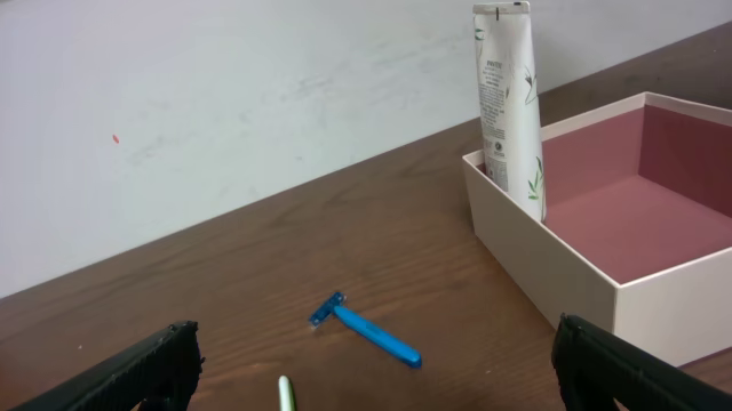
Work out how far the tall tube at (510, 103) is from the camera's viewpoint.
The picture puts the tall tube at (510, 103) at a depth of 28.4 cm.
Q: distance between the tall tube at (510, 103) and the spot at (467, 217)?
In the real scene, the tall tube at (510, 103) and the spot at (467, 217) are separated by 16.2 cm, point to point.
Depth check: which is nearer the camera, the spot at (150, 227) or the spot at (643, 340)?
Looking at the spot at (150, 227) and the spot at (643, 340), the camera sits closer to the spot at (643, 340).
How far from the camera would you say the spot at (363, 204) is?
The camera is separated from the spot at (363, 204) by 50.5 cm.
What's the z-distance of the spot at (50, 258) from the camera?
The range from the camera to the spot at (50, 258) is 57.1 cm.
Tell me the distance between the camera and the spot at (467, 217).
The camera is separated from the spot at (467, 217) by 41.8 cm.
